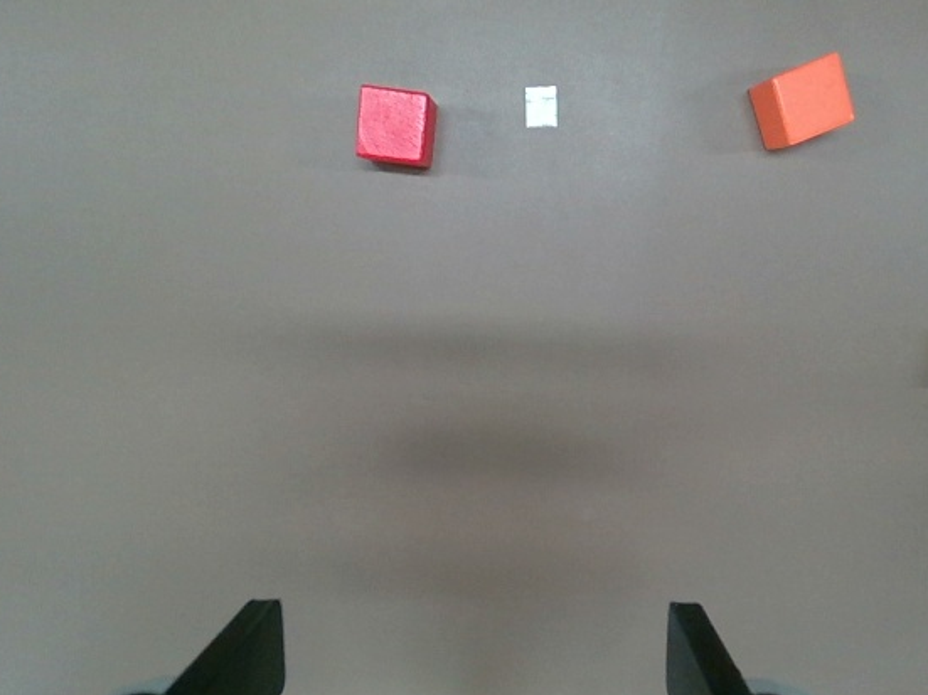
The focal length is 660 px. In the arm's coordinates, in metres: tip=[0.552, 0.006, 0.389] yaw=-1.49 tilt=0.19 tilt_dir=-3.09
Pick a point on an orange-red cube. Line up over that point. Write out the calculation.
Orange-red cube: at (800, 103)
Going straight down, the gripper lands at: (508, 316)
Error right in the picture ≈ 0.214 m
Error up in the picture ≈ 0.159 m
Picture right, in the arm's axes = (cos(yaw), sin(yaw)) = (cos(-1.49), sin(-1.49)) = (0.081, -0.997)
Picture up, in the arm's axes = (-sin(yaw), cos(yaw)) = (0.997, 0.081)
Move = error right × picture right + error up × picture up = 0.214 × (0.081, -0.997) + 0.159 × (0.997, 0.081) = (0.176, -0.200) m
Goal = tip + move = (0.552, 0.006) + (0.176, -0.200) = (0.728, -0.194) m
Length of the move = √(0.176² + (-0.200)²) = 0.266 m
Lined up to begin with (within 0.02 m)? 0.266 ≥ 0.02, so no
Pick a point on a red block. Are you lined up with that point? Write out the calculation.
Red block: at (396, 118)
Going straight down, the gripper lands at: (508, 316)
Error right in the picture ≈ -0.076 m
Error up in the picture ≈ 0.154 m
Picture right, in the arm's axes = (cos(yaw), sin(yaw)) = (cos(-1.49), sin(-1.49)) = (0.081, -0.997)
Picture up, in the arm's axes = (-sin(yaw), cos(yaw)) = (0.997, 0.081)
Move = error right × picture right + error up × picture up = -0.076 × (0.081, -0.997) + 0.154 × (0.997, 0.081) = (0.147, 0.088) m
Goal = tip + move = (0.552, 0.006) + (0.147, 0.088) = (0.699, 0.094) m
Length of the move = √(0.147² + 0.088²) = 0.171 m
Lined up (within 0.02 m)? 0.171 ≥ 0.02, so no
